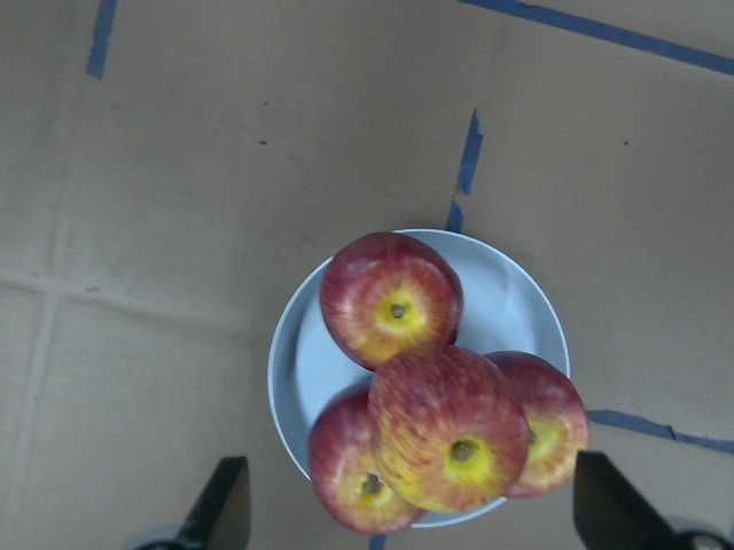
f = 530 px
Compute the left/right, up/down and forward/back components of the move to the plate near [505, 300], in the hand frame. Report lengths in centimeters. No need to be exact.
Estimate: 7 cm right, 2 cm up and 18 cm forward.
Please say whether the apple lies to the right of the robot's hand.
Yes
How far in front of the tool tip does the apple sit along the approach axis, ignoring sideways offset? Report lengths in centimeters. No need to be exact.
Approx. 7 cm.
